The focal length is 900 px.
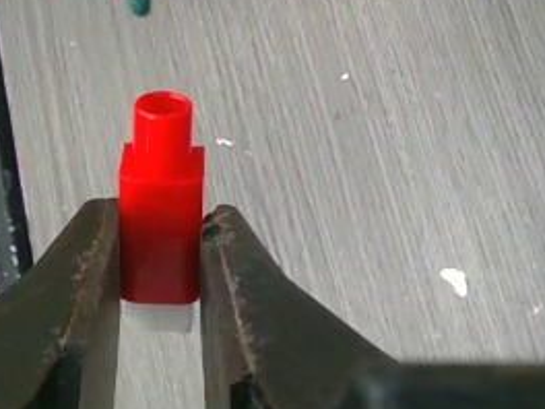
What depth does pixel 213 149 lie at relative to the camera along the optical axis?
1.188 ft

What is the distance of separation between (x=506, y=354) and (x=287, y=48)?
135 millimetres

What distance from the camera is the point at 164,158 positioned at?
134 mm

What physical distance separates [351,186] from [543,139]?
69 mm

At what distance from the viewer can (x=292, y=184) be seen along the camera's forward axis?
344 mm

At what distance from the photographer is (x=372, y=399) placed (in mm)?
38

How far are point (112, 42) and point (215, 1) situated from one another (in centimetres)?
5.7

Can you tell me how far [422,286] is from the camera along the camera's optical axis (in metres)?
0.317

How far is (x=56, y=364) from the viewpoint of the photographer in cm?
8.2

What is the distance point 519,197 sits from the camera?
0.990ft

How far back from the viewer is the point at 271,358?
85 millimetres

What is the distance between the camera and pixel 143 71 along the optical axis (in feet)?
1.253

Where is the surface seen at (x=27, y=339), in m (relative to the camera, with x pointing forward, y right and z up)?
(0.088, -0.024, -0.013)

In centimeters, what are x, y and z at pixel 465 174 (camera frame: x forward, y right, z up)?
(31.1, 6.4, 1.1)

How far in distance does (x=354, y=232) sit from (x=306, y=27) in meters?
0.080

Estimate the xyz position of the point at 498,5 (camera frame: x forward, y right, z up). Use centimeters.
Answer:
(30.6, 7.6, 6.8)
